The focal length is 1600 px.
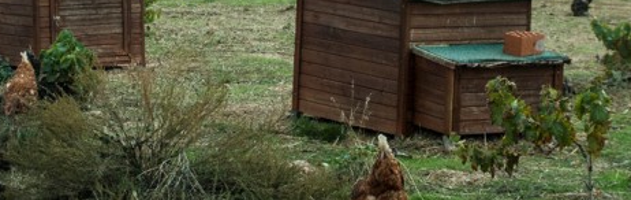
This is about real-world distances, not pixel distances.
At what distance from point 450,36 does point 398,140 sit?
3.43 feet

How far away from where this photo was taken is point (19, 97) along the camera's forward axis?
14.9 meters

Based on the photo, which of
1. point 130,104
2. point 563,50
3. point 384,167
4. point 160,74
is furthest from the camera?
point 563,50

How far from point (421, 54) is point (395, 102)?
0.59 metres

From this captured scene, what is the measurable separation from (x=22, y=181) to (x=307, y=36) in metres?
4.79

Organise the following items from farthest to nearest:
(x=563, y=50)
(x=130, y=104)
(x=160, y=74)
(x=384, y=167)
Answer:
(x=563, y=50) → (x=160, y=74) → (x=130, y=104) → (x=384, y=167)

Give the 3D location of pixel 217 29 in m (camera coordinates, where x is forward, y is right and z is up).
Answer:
(23.56, -1.44, 1.04)

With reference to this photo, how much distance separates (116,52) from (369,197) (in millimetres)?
9698

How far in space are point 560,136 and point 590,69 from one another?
33.7 ft

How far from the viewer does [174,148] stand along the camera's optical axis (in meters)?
10.8

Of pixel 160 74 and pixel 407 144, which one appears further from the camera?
pixel 160 74

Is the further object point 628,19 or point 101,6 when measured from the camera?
point 628,19

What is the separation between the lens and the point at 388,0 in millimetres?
14473

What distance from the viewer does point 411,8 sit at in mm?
14263

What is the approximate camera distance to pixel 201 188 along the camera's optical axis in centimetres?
1053

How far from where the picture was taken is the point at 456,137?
38.3ft

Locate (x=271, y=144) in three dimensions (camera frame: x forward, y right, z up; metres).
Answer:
(11.29, -0.31, -0.31)

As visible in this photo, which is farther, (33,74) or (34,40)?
(34,40)

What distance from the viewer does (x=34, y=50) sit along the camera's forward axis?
733 inches

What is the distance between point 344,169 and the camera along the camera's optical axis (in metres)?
12.1

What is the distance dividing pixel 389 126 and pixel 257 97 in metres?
3.07

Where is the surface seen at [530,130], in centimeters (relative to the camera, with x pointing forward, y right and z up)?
(1020, 136, -19)

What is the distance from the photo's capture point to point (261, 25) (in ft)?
79.3
